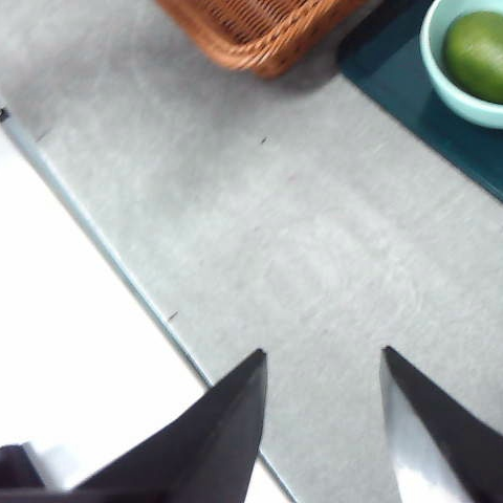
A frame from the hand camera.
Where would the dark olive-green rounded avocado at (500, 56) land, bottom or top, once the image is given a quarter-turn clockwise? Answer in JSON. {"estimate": "bottom"}
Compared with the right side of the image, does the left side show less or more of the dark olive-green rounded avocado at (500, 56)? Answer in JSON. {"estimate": "less"}
